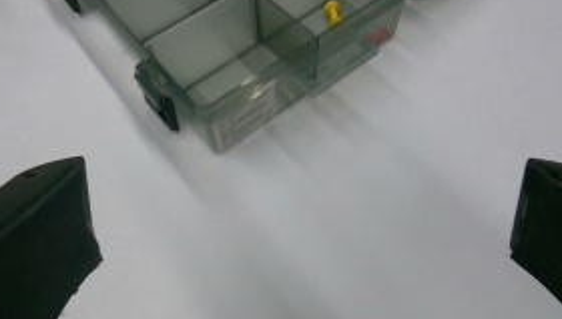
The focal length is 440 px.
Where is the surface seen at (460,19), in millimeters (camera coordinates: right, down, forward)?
(104, -82, 255)

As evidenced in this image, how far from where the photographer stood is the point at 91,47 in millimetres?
255

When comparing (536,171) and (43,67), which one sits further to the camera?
(43,67)

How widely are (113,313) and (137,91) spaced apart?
0.12m

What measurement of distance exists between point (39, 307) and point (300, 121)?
6.54 inches

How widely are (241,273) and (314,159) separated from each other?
0.210ft

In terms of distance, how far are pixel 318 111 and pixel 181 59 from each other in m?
0.07

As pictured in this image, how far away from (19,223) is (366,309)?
144 mm

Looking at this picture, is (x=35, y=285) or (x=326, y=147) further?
(x=326, y=147)

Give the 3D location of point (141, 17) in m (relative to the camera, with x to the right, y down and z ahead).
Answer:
(-0.079, -0.081, 0.241)

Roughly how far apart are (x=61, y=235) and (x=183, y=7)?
208 millimetres

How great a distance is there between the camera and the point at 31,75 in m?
0.25

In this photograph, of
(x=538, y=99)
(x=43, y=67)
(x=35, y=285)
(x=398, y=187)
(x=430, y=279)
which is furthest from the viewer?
(x=43, y=67)

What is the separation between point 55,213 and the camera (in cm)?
7.5

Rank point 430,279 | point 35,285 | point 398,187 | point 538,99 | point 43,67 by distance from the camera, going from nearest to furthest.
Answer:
point 35,285, point 430,279, point 398,187, point 538,99, point 43,67

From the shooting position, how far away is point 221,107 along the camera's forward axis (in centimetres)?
17.9

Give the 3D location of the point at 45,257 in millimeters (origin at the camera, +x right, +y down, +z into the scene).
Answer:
(-40, 16, 72)

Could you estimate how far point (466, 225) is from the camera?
0.19m

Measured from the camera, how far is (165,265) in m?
0.19

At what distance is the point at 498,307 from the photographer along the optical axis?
17.6 centimetres

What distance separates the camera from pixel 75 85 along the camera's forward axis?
9.48 inches

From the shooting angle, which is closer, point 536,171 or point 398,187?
point 536,171

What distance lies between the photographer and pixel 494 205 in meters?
0.20
